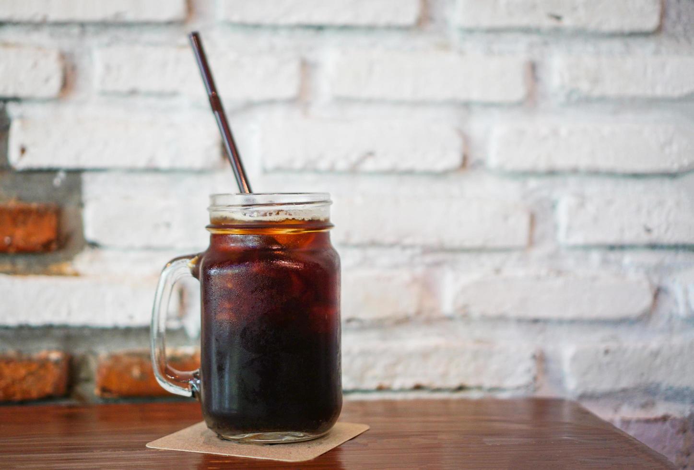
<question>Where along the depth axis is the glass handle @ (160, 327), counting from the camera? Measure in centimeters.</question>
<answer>60.7 cm</answer>
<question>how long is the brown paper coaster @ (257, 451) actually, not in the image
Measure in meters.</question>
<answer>0.123 m</answer>
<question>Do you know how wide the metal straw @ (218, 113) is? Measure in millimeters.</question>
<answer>5 mm</answer>
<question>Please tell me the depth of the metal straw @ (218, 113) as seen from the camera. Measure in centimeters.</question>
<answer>60.8 cm</answer>
